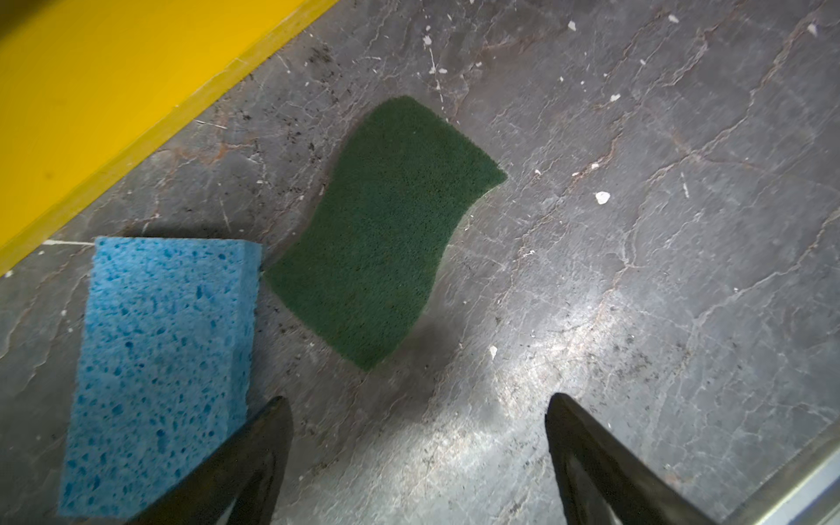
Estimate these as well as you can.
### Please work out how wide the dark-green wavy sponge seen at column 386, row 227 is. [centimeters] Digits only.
6.3

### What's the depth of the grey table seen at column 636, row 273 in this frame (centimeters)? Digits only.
15.5

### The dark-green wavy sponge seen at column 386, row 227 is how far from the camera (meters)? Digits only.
0.137

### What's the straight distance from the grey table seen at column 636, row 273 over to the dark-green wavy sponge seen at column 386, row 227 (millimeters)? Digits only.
133

